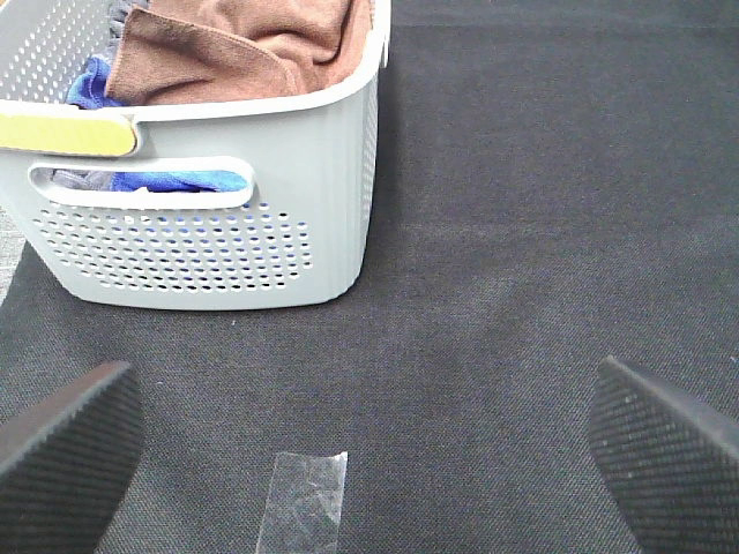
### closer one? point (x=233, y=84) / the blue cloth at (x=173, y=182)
The closer one is the blue cloth at (x=173, y=182).

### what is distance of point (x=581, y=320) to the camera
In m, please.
Maybe 0.416 m.

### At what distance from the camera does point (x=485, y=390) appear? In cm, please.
It's about 38.2 cm away.

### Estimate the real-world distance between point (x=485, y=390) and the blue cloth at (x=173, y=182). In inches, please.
They're about 10.2 in apart.

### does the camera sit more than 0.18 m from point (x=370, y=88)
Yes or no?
Yes.

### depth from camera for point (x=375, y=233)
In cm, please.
Its depth is about 47.4 cm.

